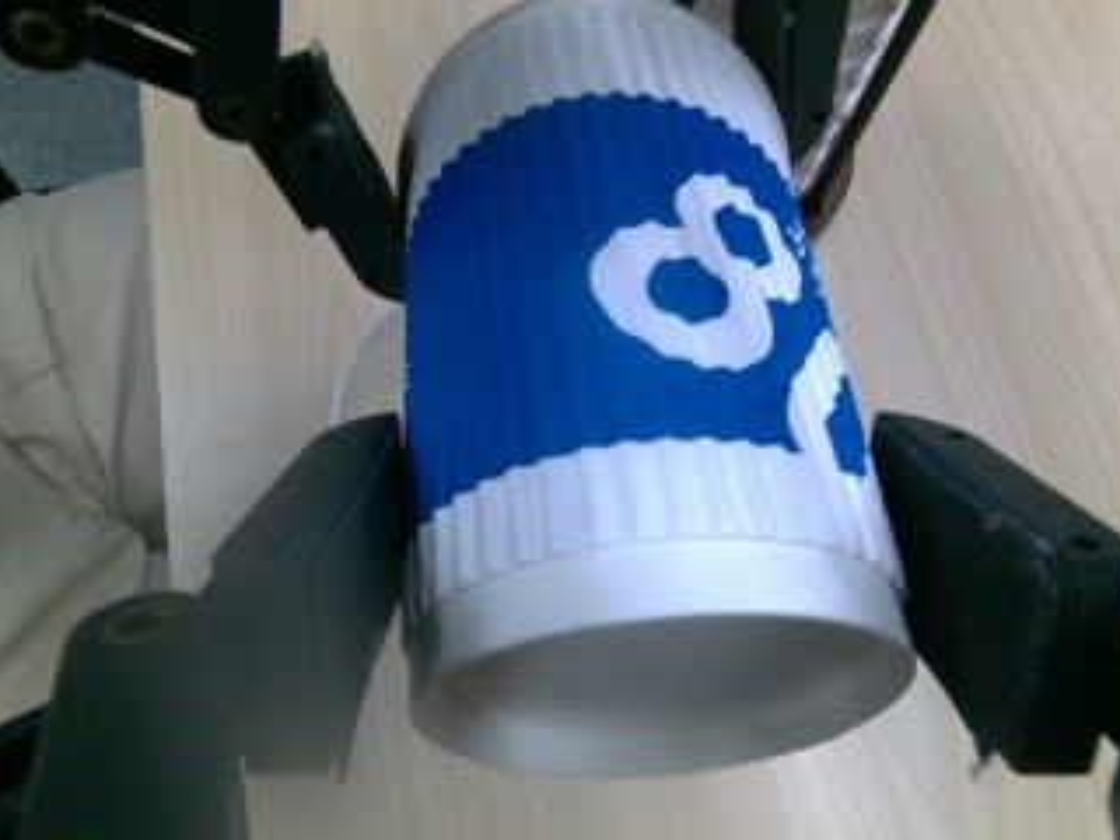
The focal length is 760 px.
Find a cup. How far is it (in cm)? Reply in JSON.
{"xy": [652, 610], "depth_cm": 6.1}
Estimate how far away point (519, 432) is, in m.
0.071
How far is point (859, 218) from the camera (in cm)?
30.4
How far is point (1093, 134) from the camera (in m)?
0.315
